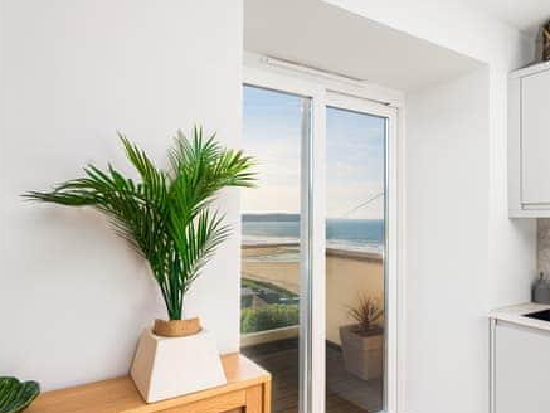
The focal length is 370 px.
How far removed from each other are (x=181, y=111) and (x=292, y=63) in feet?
3.23

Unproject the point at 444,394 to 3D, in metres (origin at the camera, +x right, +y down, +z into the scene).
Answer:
(1.05, 1.16, 2.13)

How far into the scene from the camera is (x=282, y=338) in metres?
1.98

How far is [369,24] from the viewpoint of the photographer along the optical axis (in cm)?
170

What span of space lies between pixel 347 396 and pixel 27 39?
230 cm

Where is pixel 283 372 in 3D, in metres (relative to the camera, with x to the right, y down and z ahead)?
(0.05, 0.93, 1.98)

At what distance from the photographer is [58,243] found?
1045mm

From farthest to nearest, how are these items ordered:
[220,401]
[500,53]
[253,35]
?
1. [500,53]
2. [253,35]
3. [220,401]

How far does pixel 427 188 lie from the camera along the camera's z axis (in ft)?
7.70

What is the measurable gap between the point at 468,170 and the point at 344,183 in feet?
2.34

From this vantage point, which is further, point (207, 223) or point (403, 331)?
point (403, 331)

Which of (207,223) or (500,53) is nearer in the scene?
(207,223)

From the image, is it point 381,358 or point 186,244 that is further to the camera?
point 381,358

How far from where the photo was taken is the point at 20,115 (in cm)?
103

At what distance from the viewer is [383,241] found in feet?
7.98

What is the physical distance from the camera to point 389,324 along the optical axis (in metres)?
2.38

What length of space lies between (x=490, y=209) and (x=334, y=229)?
0.87 meters

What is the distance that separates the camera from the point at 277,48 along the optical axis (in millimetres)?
1898

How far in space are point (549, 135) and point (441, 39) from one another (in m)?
0.78

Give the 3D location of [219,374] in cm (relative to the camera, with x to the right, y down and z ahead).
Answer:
(-16, 48, 100)

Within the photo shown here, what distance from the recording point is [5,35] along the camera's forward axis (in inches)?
40.7

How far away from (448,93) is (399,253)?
104 cm

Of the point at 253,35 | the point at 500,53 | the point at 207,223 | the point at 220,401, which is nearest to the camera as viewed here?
the point at 220,401
